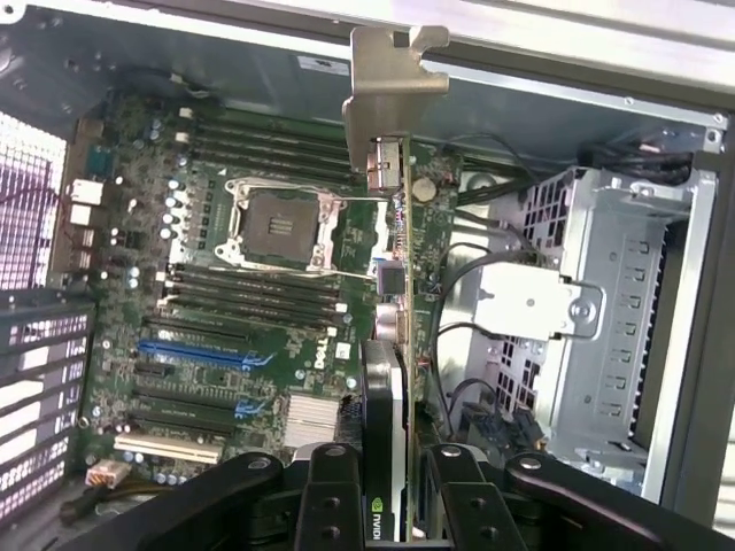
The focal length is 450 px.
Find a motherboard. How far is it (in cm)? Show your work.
Pixel: (227, 243)
Opposite edges: (55, 268), (428, 337)
Apparent span = sqrt((428 - 55)**2 + (337 - 268)**2) = 379 px
True span ~ 30.5 cm
Distance from the camera = focal length * true span / apparent span = 450 * 30.5 / 379 = 36.2 cm
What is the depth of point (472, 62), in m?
0.23
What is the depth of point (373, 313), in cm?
38.4
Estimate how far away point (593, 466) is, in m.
0.26
